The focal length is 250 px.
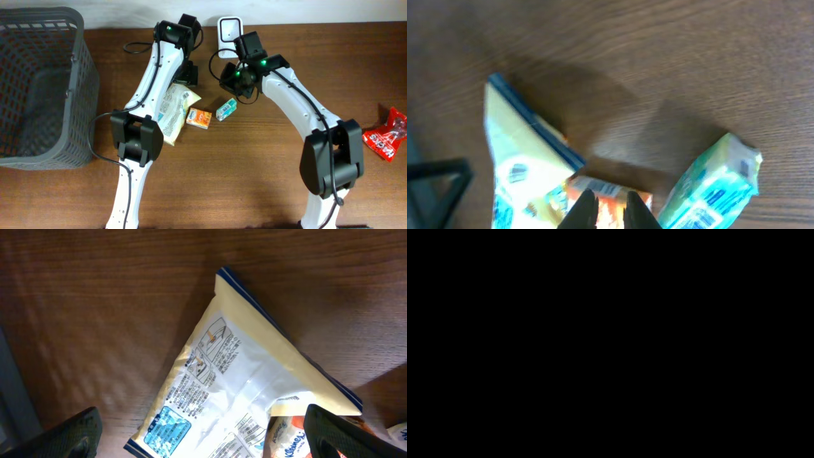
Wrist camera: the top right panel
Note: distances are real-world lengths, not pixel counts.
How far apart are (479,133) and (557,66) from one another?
6.20 inches

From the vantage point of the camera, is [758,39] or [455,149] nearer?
[758,39]

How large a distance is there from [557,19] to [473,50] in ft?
0.409

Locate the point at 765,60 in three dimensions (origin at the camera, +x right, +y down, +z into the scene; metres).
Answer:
(0.095, -0.033, 0.152)

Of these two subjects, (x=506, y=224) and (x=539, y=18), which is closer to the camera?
(x=539, y=18)

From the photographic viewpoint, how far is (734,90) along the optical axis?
0.164 meters

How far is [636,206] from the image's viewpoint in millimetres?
78

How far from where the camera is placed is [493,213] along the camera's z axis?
0.305m

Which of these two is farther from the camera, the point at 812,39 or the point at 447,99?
the point at 447,99

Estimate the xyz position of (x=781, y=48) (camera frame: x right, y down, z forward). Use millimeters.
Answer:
(101, -39, 147)

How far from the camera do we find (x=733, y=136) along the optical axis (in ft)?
0.553

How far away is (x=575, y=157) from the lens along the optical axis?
0.196m

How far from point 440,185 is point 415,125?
0.339ft

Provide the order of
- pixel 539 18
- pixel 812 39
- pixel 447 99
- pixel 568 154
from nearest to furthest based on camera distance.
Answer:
pixel 812 39 < pixel 568 154 < pixel 539 18 < pixel 447 99

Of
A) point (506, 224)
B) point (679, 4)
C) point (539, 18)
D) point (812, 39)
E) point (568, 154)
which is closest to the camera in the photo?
point (812, 39)

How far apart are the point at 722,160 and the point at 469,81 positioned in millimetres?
285

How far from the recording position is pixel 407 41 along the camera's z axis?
0.337 m

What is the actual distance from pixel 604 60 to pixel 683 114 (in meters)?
0.076

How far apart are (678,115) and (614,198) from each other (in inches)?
3.37

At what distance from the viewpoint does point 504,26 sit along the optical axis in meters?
0.246

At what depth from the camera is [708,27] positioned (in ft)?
0.532

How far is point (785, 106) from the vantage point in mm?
153

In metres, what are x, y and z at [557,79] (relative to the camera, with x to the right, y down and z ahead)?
(-0.048, -0.032, 0.231)
